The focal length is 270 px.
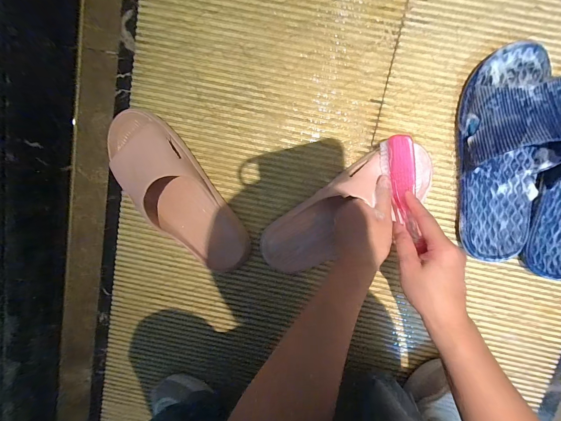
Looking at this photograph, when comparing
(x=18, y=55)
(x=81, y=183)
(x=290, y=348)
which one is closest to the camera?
(x=290, y=348)

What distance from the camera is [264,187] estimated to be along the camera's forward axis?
1.297 ft

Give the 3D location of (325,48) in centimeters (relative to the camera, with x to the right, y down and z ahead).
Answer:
(6.0, -21.8, 36.2)

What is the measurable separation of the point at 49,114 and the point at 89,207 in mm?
142

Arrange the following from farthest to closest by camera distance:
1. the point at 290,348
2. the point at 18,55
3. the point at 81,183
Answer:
1. the point at 81,183
2. the point at 18,55
3. the point at 290,348

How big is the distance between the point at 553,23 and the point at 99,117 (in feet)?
2.13

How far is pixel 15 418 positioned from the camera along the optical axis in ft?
1.38

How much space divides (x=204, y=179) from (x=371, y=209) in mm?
234

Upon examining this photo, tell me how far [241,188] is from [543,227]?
1.393ft

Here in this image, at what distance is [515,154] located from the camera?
35.1 centimetres

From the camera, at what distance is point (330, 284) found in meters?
0.29

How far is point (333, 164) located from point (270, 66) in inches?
6.27

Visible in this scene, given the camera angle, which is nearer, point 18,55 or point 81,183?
point 18,55

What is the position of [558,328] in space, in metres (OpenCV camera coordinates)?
(0.414, 0.176, 0.388)

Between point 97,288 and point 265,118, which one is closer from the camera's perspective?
point 265,118

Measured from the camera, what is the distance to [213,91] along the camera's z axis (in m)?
0.38

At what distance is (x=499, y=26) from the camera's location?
0.34 meters

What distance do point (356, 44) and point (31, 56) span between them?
0.42 meters

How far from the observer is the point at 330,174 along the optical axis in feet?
1.26

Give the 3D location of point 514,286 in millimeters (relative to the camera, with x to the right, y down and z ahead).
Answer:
(345, 113, 385)

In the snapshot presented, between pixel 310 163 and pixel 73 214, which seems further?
pixel 73 214

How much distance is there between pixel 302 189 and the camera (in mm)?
390

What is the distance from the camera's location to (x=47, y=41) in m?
0.36
